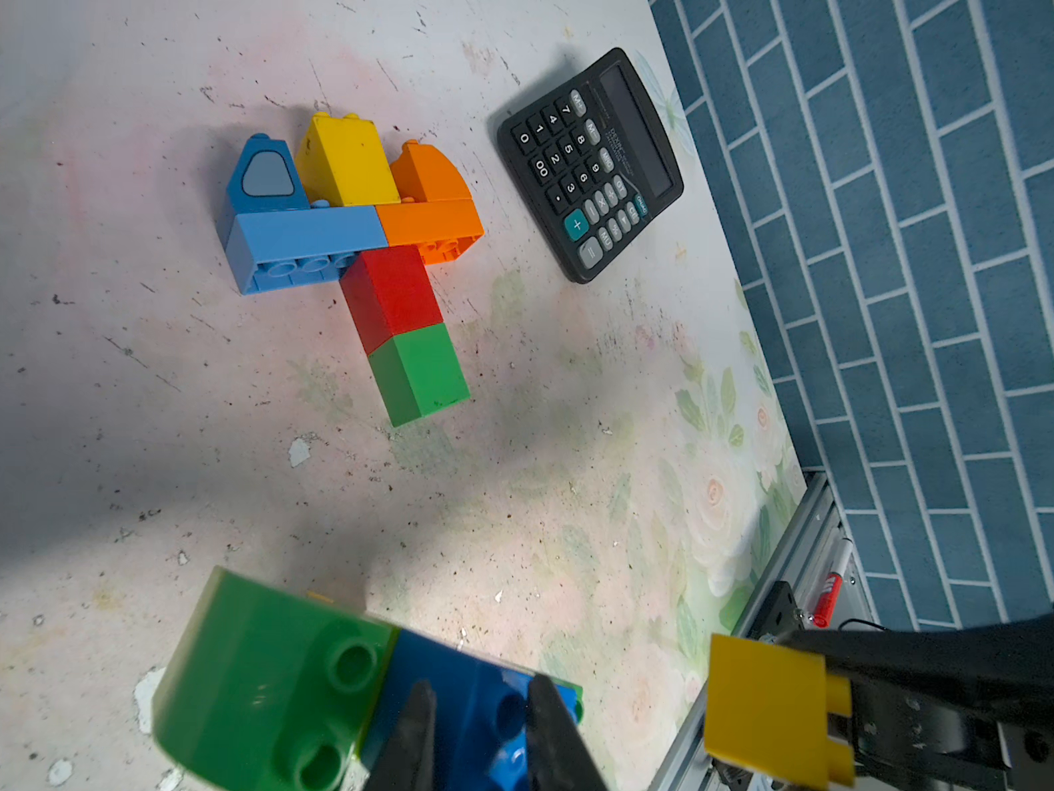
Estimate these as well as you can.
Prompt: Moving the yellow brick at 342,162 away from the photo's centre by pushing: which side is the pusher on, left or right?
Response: right

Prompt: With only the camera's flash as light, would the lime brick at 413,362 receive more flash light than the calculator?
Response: yes

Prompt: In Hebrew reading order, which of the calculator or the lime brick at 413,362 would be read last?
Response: the lime brick

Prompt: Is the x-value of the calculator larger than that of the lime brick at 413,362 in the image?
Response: yes

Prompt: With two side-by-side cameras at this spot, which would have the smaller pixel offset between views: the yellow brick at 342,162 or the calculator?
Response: the calculator

